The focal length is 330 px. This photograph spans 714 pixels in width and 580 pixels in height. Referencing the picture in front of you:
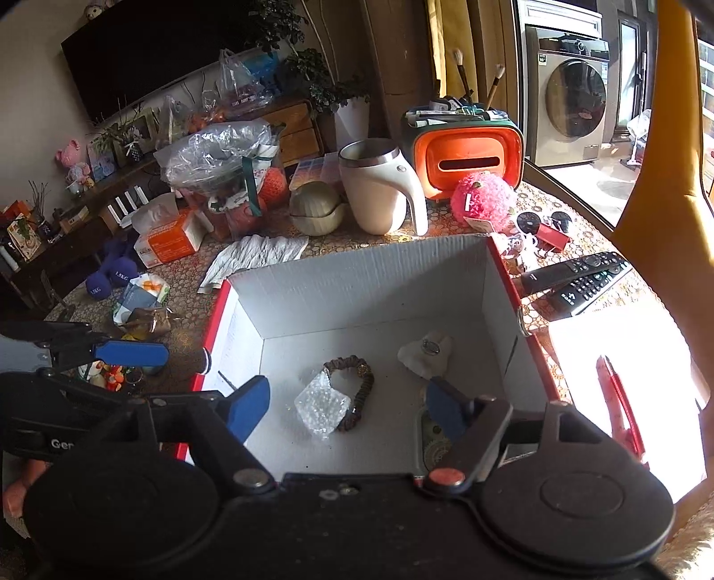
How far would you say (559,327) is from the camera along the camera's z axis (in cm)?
32.3

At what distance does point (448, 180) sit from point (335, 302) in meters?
0.28

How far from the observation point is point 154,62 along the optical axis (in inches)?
47.73

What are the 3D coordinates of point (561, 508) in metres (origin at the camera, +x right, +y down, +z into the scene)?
(0.037, 0.036, 0.041)

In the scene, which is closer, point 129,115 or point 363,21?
point 363,21

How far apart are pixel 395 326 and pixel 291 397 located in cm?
14.3

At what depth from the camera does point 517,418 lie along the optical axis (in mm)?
79

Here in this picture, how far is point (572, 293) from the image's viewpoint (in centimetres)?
33.9

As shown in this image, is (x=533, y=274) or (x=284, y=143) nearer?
(x=533, y=274)

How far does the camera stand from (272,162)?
1.806 feet

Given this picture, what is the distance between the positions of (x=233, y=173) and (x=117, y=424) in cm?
52.3

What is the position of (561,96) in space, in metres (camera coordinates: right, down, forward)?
(1.104, -1.087, 1.221)

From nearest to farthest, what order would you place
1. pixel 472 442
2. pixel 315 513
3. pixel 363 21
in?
pixel 315 513
pixel 472 442
pixel 363 21

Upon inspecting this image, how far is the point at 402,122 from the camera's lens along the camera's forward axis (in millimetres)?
500

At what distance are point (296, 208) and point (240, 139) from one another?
0.18 m

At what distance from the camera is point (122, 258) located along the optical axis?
1.845 feet

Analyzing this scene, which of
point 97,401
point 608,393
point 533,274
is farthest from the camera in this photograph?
point 533,274

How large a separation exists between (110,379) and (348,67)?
1775 mm

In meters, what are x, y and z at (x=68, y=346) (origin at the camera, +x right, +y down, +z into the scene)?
(-0.179, 0.027, 0.152)

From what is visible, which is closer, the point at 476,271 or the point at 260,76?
the point at 476,271

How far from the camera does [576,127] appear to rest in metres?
1.36

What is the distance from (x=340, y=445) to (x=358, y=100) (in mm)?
1687

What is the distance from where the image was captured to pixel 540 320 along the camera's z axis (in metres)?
0.34
